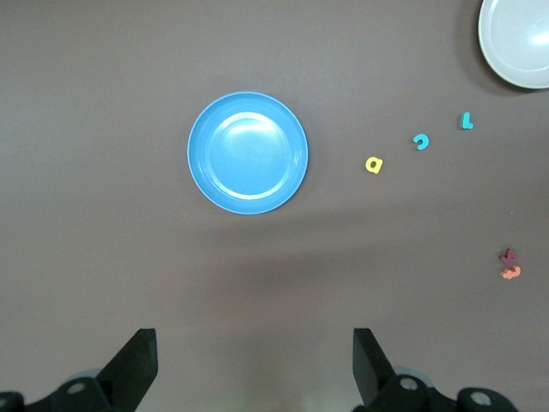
How far off is the surface at (529, 93) from whoever took this picture (inches)? Just the number.
Answer: 20.8
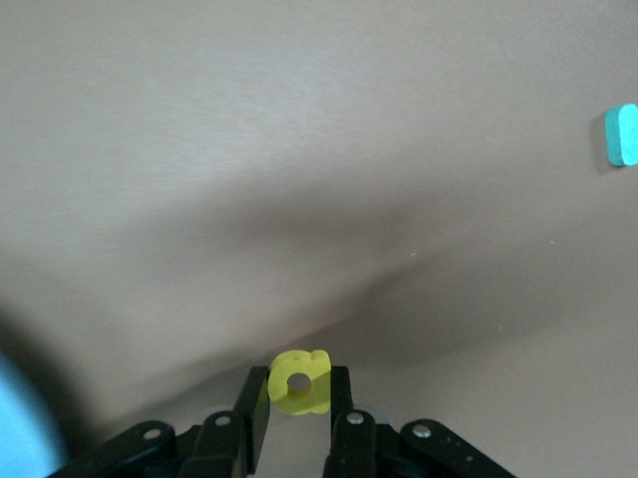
How far off is the surface at (51, 460) from whoever took this picture (inches)? Just the number.
Answer: 5.8
